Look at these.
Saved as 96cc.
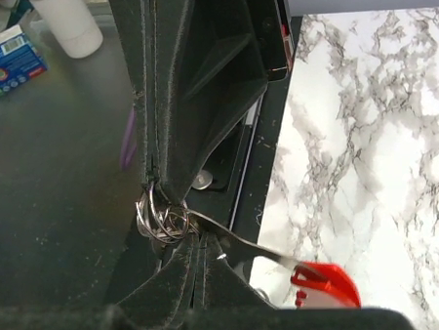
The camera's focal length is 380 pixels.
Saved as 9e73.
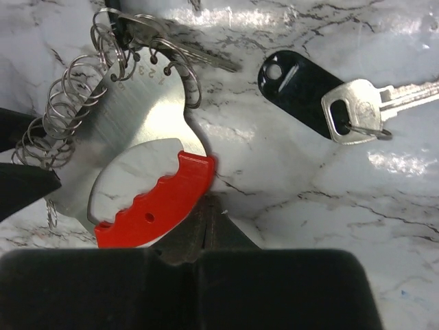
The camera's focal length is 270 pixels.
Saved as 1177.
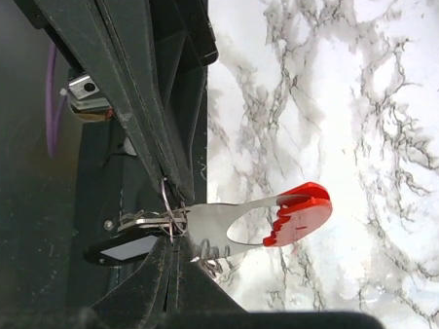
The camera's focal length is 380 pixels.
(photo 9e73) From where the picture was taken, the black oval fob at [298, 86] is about 4 inches away.
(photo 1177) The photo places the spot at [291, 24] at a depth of 19 inches.
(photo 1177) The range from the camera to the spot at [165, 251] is 5 inches.
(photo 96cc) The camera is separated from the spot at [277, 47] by 7 inches.
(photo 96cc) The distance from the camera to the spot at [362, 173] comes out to 18 inches.
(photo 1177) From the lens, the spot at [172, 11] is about 7 inches away.
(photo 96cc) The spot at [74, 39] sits 27 inches from the camera.
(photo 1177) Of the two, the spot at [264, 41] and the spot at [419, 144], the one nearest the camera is the spot at [419, 144].
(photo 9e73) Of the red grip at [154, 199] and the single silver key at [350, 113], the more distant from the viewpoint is the red grip.
